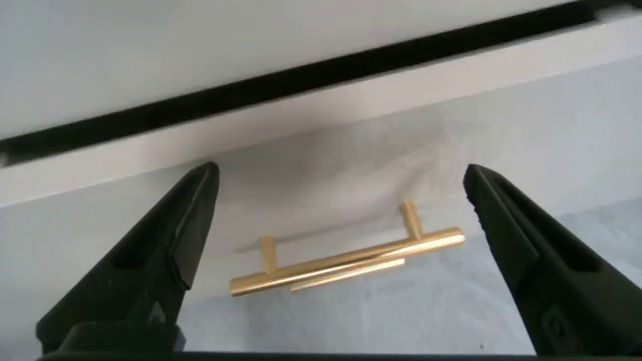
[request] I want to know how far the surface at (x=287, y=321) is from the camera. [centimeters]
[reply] 62.7 cm.
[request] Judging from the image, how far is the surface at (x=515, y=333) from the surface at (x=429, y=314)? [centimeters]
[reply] That's roughly 14.5 cm.
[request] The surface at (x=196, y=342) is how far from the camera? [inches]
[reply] Roughly 24.9 in from the viewpoint.
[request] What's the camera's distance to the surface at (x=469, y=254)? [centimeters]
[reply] It's 61.5 cm away.
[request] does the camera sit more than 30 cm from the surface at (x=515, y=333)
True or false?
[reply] true
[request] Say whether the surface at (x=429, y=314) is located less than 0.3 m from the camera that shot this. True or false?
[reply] false
